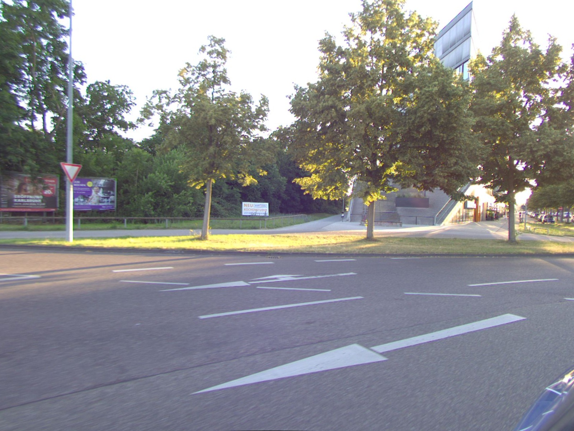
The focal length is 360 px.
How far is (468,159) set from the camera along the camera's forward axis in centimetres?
1638

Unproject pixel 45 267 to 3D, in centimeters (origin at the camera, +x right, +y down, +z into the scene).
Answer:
(-584, 121, 837)

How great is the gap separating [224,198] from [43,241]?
31.9 metres

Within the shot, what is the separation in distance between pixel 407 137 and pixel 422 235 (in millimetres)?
8129

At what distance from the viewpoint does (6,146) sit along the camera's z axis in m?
21.8

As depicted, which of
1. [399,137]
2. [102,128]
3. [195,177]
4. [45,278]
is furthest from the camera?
[102,128]

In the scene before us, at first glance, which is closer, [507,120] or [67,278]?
[67,278]

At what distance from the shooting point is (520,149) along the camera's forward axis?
1790 cm

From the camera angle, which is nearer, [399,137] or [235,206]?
[399,137]

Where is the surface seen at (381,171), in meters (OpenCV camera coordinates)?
(5.03, -2.23, 19.17)

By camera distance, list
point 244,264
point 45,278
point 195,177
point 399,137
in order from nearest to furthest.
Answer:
1. point 45,278
2. point 244,264
3. point 195,177
4. point 399,137

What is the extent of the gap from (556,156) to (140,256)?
18.8 m

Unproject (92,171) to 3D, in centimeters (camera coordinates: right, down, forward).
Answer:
(-1511, -331, 2694)

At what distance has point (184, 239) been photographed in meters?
15.7

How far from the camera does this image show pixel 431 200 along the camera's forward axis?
4546 centimetres

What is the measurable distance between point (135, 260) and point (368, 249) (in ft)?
26.7

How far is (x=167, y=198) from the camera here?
2976 centimetres

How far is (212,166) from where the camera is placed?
1581 centimetres

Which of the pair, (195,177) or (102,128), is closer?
(195,177)

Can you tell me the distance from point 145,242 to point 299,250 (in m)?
6.06

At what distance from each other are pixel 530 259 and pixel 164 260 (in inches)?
482

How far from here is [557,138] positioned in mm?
17324

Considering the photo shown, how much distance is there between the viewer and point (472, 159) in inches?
667
